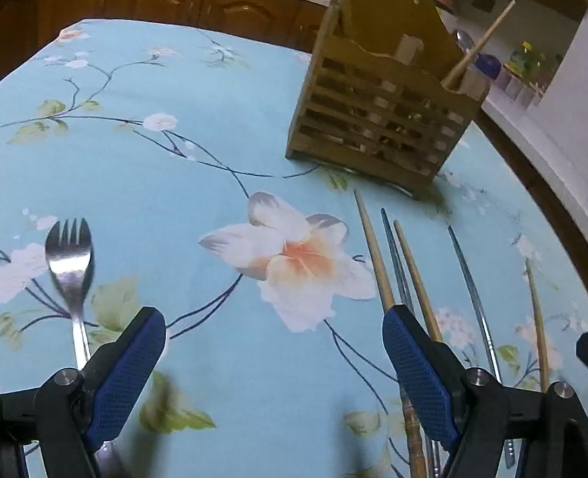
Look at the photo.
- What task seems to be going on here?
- Sorting or putting away utensils
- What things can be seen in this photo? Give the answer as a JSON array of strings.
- ["metal fork", "flowered tablecloth", "table", "slatted wooden holder", "wooden chopsticks", "metal chopsticks", "blue-padded gripper fingers"]
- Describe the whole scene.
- A table is covered with a light blue cloth printed with flowers and branches. A metal fork lies on the left, several thin wooden and metal sticks that look like chopsticks lie on the right, and a slatted wooden holder stands at the back. Black gripper fingers with blue pads reach in from the bottom.
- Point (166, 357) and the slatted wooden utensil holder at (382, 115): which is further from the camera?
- the slatted wooden utensil holder at (382, 115)
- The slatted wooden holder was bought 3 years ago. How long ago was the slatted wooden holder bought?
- 3 years ago
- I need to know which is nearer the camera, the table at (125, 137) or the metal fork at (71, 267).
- the metal fork
